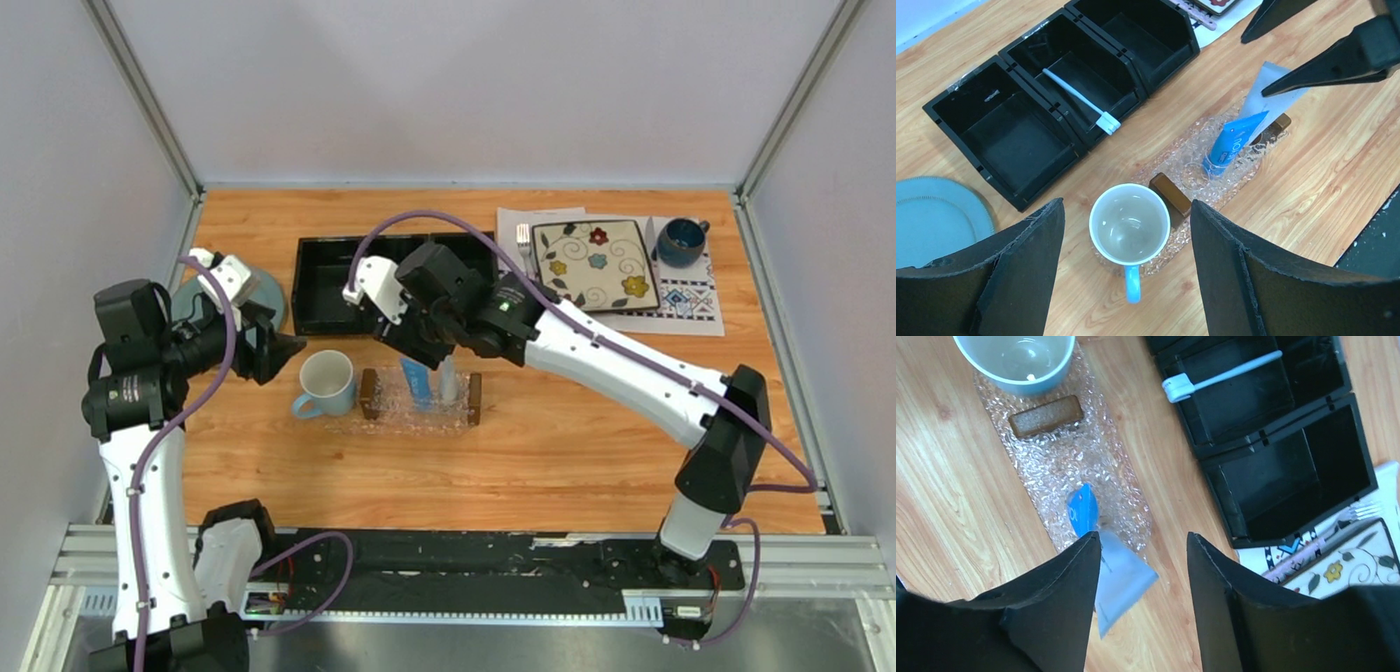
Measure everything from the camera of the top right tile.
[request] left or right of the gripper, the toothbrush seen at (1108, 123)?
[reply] left
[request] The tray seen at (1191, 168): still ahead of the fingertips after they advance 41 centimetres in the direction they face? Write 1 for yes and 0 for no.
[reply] 0
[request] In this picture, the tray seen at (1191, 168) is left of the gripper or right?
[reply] right
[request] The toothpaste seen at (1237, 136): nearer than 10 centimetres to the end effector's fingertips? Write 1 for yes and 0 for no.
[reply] 0
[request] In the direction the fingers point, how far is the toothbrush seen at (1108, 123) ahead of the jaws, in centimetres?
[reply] 22.1
